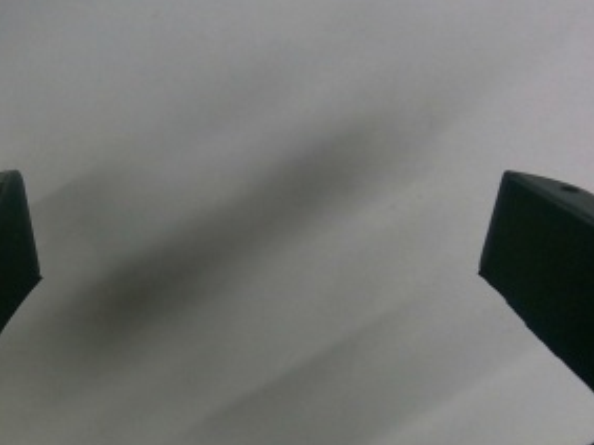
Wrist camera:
**Question:** Tell me the distance from the camera to the point at [223, 103].
**Answer:** 106 millimeters.

**Question:** Roughly how far is the point at [223, 103] from the point at [471, 9] in the actual scene?
**Answer:** 65 millimeters.

**Question:** Who's closer to the camera, the point at [460, 336] or the point at [471, 9]?
**Answer:** The point at [471, 9].

**Question:** Need the camera-distance difference: the point at [414, 368] minus the point at [582, 303].
**Answer:** 82 millimeters.

**Question:** Could you estimate how far the point at [244, 124] is from the camera?
**Answer:** 109 millimeters.

**Question:** How far does the camera sit from the point at [548, 147]?
**Answer:** 137 millimeters.

**Question:** Distance between the point at [582, 303] and the point at [244, 124] please
**Answer:** 75 millimeters.

